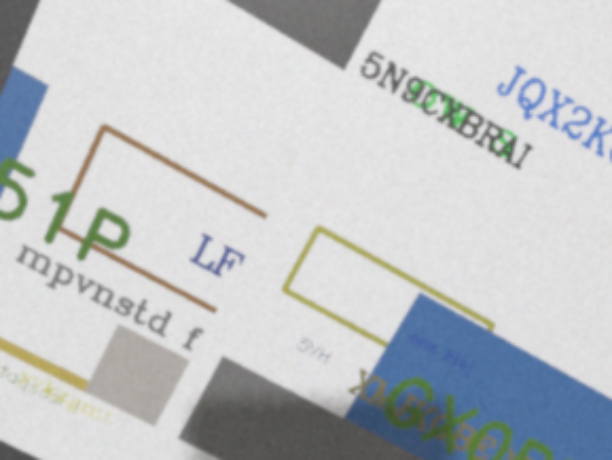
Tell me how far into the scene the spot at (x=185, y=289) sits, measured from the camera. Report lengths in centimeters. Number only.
12.3

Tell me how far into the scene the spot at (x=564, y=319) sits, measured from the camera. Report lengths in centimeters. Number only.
12.4

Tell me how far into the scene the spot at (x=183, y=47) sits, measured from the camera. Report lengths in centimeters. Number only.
11.9

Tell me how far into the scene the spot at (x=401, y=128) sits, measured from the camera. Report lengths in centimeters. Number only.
12.0

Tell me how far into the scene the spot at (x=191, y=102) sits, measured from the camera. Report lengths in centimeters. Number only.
12.0

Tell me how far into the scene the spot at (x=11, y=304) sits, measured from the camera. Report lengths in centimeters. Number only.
12.4

